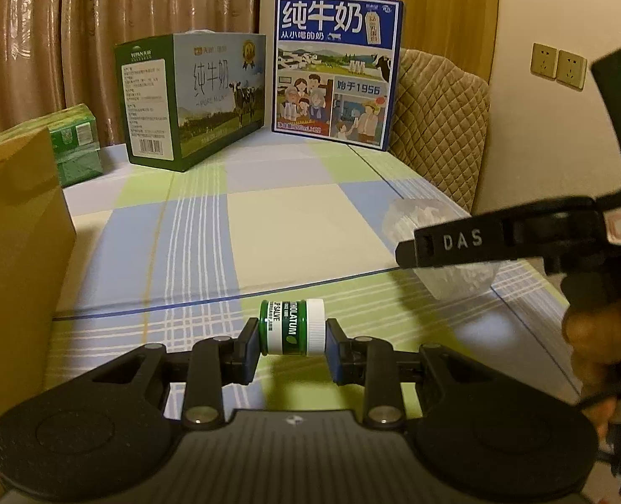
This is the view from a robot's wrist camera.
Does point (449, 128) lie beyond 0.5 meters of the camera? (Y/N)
Y.
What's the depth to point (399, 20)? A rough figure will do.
Approximately 0.39 meters.
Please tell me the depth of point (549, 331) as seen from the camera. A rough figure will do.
Approximately 0.22 meters.
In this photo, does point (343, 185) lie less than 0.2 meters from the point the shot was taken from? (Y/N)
N.
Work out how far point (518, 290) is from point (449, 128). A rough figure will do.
Approximately 0.56 meters.
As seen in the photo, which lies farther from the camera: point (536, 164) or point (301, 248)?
Point (536, 164).
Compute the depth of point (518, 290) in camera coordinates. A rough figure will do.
Approximately 0.26 meters.
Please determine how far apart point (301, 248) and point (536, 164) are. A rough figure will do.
Approximately 0.75 meters.
